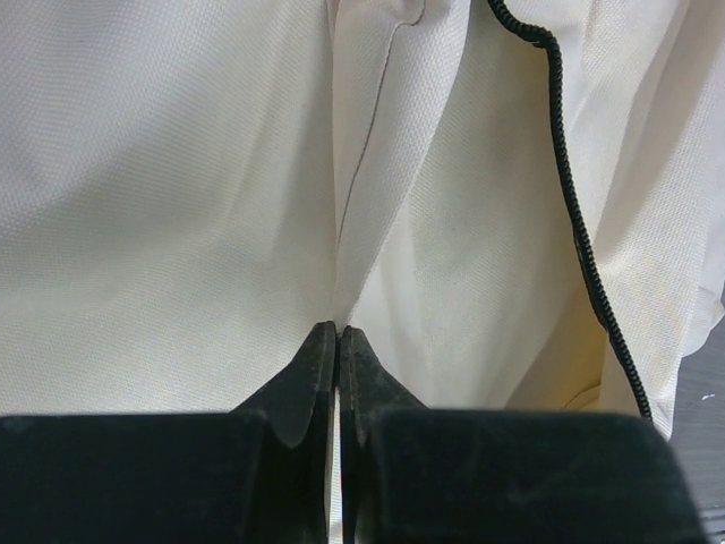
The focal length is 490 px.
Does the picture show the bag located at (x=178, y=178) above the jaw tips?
yes
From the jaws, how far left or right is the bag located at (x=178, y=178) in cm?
left by 4.5 cm
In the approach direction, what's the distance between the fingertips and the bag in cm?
3.1 cm
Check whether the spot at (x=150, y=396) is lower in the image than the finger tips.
yes
